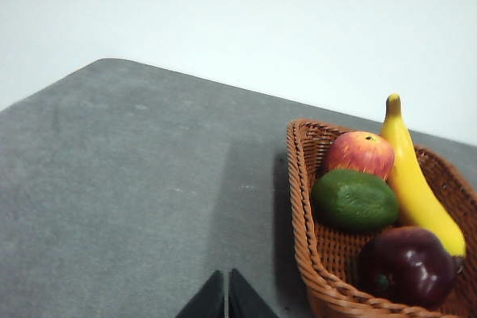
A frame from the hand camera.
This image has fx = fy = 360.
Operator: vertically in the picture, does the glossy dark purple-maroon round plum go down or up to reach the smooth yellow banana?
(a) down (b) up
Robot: b
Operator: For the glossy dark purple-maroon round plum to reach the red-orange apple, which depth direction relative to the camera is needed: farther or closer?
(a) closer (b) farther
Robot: b
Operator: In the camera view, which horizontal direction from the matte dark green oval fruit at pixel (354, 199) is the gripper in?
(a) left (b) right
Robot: a
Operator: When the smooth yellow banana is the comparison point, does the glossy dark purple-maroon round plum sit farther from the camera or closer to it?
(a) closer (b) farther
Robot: a
